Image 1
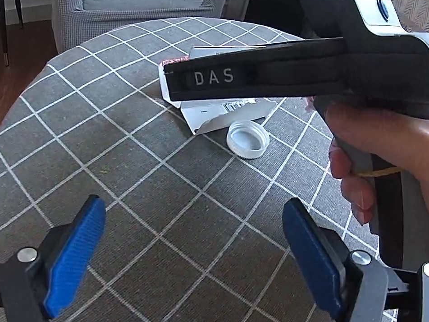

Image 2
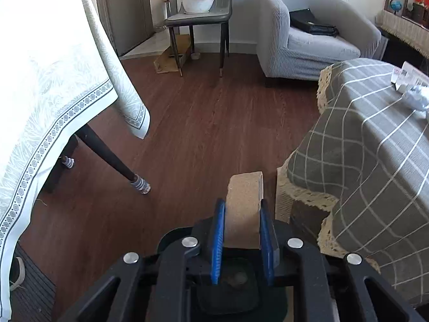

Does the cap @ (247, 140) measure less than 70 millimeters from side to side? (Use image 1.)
Yep.

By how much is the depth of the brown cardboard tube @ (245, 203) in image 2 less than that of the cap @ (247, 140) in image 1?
91 millimeters.

